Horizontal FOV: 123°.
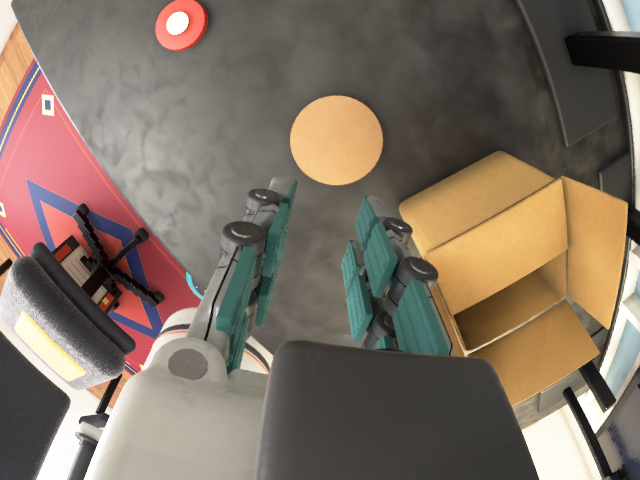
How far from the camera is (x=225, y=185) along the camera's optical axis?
30.2 cm

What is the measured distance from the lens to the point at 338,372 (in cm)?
3.0

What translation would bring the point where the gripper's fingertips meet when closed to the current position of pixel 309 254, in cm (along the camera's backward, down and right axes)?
(-19.4, 1.5, -1.3)

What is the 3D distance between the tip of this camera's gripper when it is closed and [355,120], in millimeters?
166

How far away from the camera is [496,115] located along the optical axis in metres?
0.258

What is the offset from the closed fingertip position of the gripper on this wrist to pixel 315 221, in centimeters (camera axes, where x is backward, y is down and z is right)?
(-17.3, -2.2, -0.5)

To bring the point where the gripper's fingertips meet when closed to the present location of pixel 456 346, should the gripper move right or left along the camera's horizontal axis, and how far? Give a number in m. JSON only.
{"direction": "right", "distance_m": 0.126}

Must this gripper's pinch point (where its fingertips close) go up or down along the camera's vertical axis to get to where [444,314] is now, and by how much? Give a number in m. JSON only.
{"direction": "down", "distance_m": 0.061}

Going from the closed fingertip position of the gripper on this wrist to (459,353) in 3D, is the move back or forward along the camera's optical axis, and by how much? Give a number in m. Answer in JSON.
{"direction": "forward", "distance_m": 0.099}

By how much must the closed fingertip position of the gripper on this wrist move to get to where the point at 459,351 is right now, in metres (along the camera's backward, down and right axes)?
(-0.104, 0.107, 0.135)

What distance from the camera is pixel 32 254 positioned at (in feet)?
2.231

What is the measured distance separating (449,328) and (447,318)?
0.011 metres

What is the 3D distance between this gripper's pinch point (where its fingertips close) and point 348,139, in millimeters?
161

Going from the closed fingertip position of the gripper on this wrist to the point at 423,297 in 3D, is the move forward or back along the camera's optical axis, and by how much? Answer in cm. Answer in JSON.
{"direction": "back", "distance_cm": 6.2}

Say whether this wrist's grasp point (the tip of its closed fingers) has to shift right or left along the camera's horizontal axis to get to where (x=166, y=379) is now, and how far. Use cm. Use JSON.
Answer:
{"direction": "left", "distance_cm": 2.7}

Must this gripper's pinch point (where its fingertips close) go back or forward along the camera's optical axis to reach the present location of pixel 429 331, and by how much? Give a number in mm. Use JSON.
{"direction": "back", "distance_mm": 74}

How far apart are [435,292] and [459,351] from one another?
8.4 cm

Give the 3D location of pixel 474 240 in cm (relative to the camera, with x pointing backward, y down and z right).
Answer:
(-21.3, 0.0, 12.2)

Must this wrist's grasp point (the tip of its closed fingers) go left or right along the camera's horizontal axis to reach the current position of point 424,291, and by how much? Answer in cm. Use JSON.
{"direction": "right", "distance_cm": 3.3}
